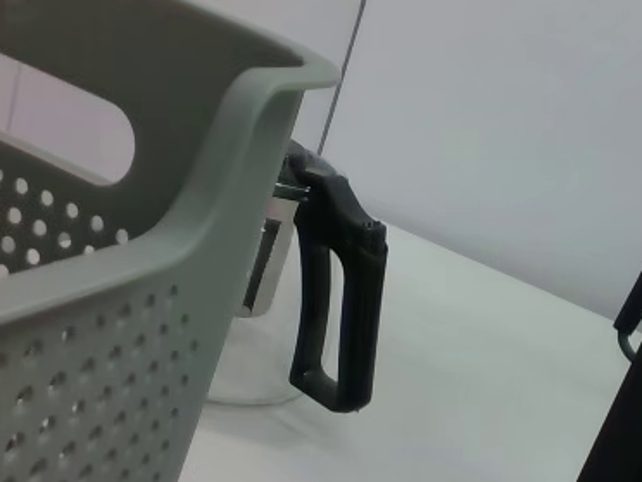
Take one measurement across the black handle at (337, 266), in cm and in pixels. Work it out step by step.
True size: about 11.1 cm
Endpoints: (335, 172), (341, 412)
Size in pixels = sqrt((341 - 335)^2 + (412 - 172)^2) = 240 px
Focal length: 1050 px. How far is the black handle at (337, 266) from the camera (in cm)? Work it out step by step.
Distance = focal length * true size / size in pixels = 1050 * 11.1 / 240 = 48.6 cm
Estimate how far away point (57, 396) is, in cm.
21.3
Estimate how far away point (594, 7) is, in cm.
81.0
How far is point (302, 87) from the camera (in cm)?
24.6
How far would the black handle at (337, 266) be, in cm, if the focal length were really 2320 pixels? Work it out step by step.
Distance = focal length * true size / size in pixels = 2320 * 11.1 / 240 = 107.3 cm
